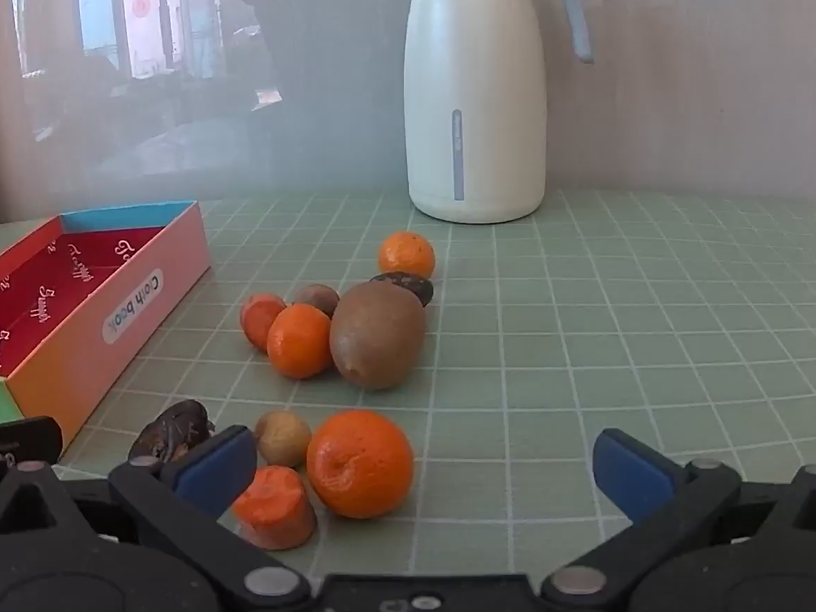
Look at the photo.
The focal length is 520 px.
Between the colourful cardboard box @ (x=3, y=353) and the brown kiwi @ (x=378, y=324), the one lying at greater depth is the colourful cardboard box.
Edge to edge, the brown kiwi @ (x=378, y=324) spans 4cm.
Going straight from the white jug @ (x=475, y=88) to the brown kiwi @ (x=378, y=324) covers 23cm.
